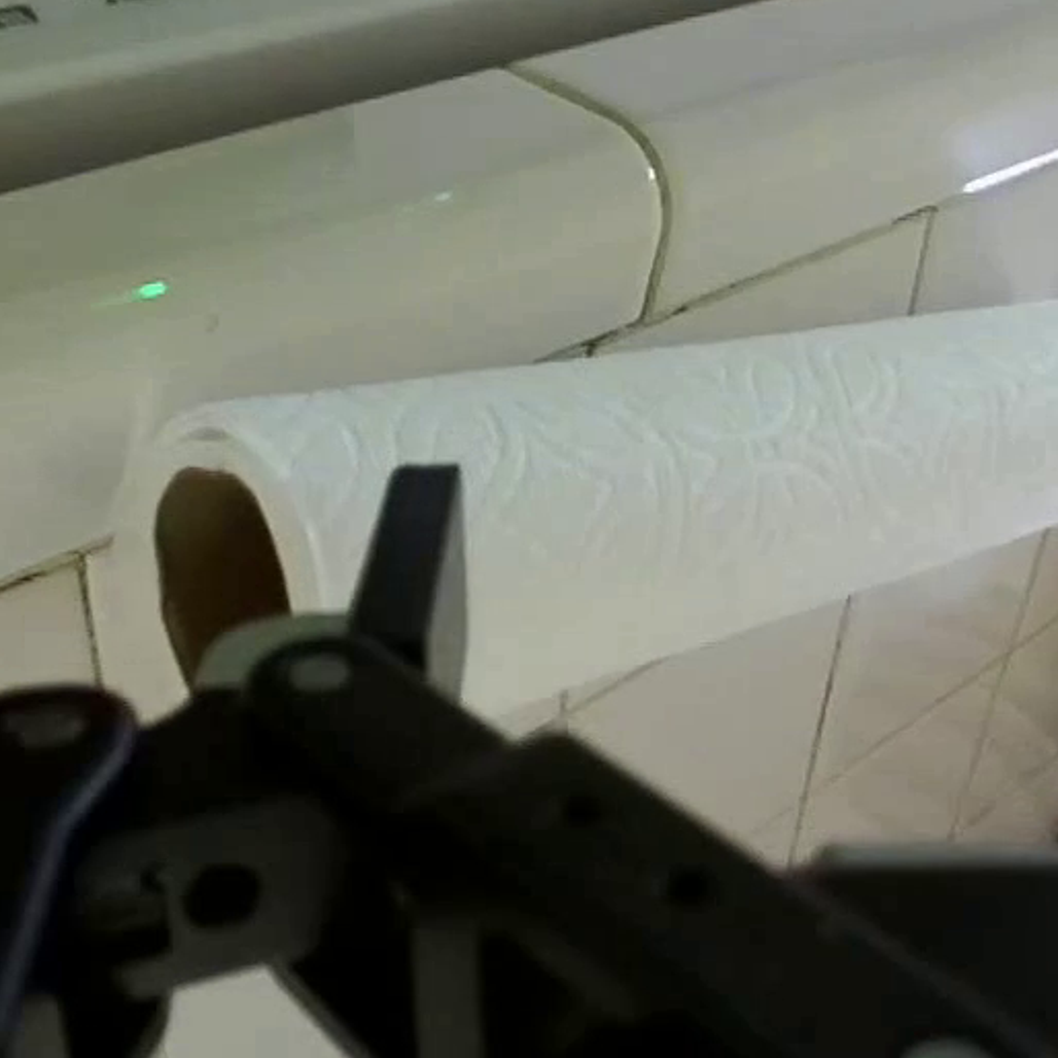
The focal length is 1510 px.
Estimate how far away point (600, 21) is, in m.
0.352
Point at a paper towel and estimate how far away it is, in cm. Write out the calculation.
Pixel: (709, 474)
Opposite edges: (663, 349), (700, 647)
Apparent size = √((700 − 663)² + (647 − 349)²) = 300 px
Actual size ≈ 5.6 cm
Distance = focal length × actual size ÷ apparent size = 1510 × 5.6 ÷ 300 = 28.2 cm
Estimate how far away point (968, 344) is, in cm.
33.8
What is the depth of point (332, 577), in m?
0.216
